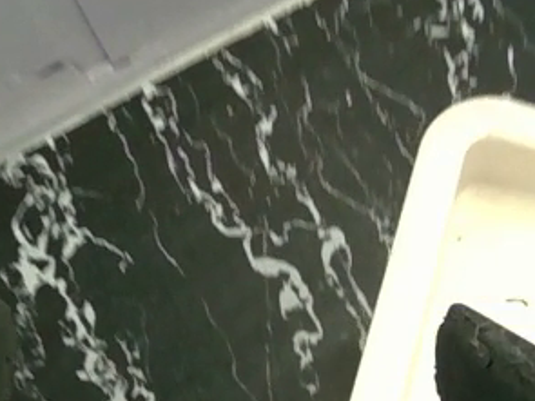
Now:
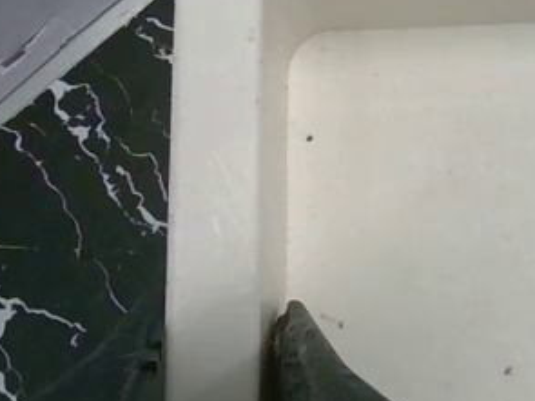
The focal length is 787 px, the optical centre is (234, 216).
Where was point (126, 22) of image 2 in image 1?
[206, 53]
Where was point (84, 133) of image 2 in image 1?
[160, 123]
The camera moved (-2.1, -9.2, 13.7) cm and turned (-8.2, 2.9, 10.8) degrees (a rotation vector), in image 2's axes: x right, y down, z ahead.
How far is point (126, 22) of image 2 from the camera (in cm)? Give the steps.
In image 1: (206, 53)
Lens distortion: small
Corrected for the turn = (206, 53) rotated by (8.2, -2.9, -10.8) degrees = (122, -57)
Parallax in y = -57 - 22 = -79 px
Pixels from centre = -57 - 216 = -273 px
Depth = (focal length × move down - pixels from centre × move ahead) / parallax = (787 × (-9.2) - (-273) × 13.7) / (-79) = (-7240.4 - (-3740.1)) / (-79) = -3500.3 / (-79) = 44.3 cm
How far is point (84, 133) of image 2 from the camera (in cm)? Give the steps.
In image 1: (160, 123)
Lens distortion: small
Corrected for the turn = (160, 123) rotated by (8.2, -2.9, -10.8) degrees = (90, 26)
Parallax in y = 26 - 133 = -107 px
Pixels from centre = 26 - 216 = -190 px
Depth = (focal length × move down - pixels from centre × move ahead) / parallax = (787 × (-9.2) - (-190) × 13.7) / (-107) = (-7240.4 - (-2603)) / (-107) = -4637.4 / (-107) = 43.3 cm
